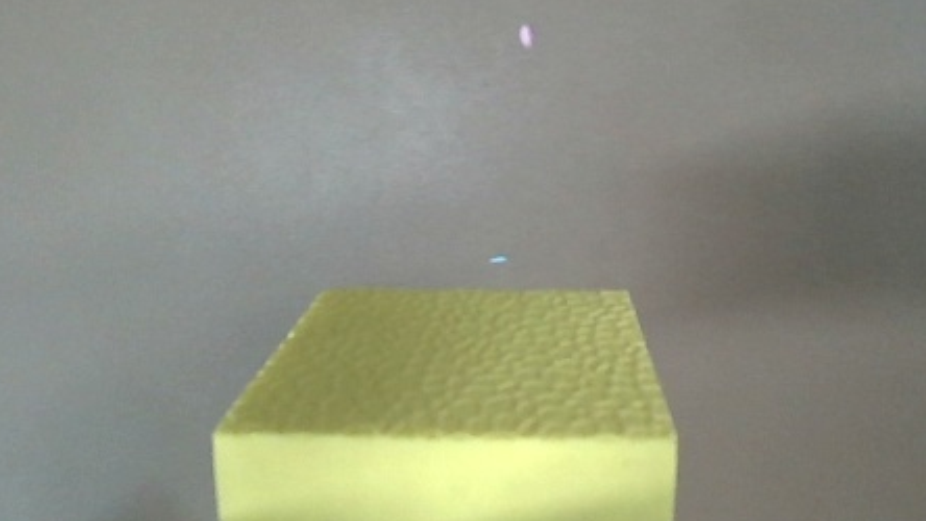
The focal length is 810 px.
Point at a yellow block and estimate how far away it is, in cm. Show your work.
Pixel: (445, 461)
Opposite edges: (220, 503), (672, 503)
Size in the image = 672 - 220 = 452 px
True size ≈ 5.9 cm
Distance = focal length * true size / size in the image = 810 * 5.9 / 452 = 10.6 cm
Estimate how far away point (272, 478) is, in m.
0.105
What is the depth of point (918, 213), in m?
0.300
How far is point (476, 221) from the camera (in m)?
0.336
